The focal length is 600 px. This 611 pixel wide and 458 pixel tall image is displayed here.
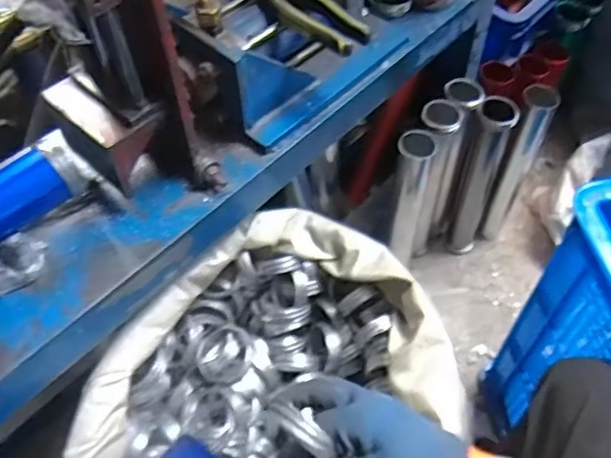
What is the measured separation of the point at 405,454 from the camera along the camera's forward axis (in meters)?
0.394

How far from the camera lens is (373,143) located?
3.633ft

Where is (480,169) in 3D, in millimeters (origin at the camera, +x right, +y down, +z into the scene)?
(290, -99, 966)

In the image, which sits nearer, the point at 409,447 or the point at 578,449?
the point at 409,447

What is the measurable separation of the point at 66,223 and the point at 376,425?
0.348 meters

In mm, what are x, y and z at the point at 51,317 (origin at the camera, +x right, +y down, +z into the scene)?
(-211, 73, 521)

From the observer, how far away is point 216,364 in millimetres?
650

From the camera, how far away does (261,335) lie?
69.4 cm

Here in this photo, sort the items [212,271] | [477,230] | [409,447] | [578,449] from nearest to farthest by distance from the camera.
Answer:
[409,447] → [578,449] → [212,271] → [477,230]

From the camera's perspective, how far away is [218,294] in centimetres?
69.2

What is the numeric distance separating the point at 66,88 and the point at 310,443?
370 mm

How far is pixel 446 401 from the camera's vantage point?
548 millimetres

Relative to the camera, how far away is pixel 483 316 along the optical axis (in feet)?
3.457

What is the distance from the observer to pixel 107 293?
53.5 centimetres

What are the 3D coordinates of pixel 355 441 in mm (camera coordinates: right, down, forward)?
(34, 141, 406)

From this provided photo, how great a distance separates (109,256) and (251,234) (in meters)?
0.166

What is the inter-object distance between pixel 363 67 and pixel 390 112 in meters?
0.390

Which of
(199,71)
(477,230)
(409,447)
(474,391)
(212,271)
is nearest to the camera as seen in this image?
(409,447)

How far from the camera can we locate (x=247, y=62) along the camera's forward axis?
560 mm

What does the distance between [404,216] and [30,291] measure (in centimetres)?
59.3

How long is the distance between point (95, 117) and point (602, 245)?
492 millimetres

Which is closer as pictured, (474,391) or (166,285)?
(166,285)

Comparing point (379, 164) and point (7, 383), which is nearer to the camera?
point (7, 383)
